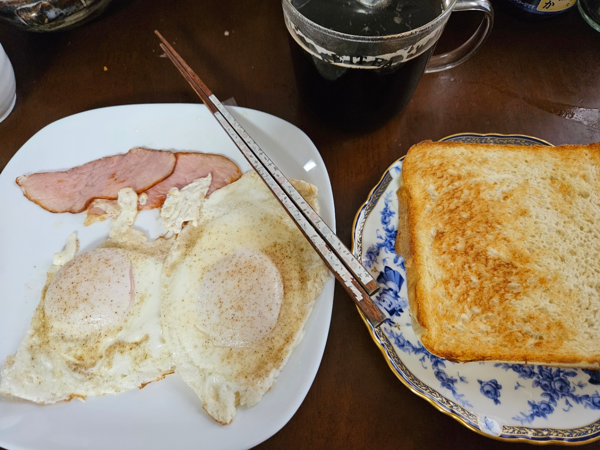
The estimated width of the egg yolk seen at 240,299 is 1.8 in.
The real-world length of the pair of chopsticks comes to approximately 7.8 in.
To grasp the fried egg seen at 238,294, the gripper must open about 3.3 in.
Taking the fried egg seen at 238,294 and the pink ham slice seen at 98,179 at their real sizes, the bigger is the fried egg.
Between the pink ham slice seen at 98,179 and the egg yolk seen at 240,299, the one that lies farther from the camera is the pink ham slice.
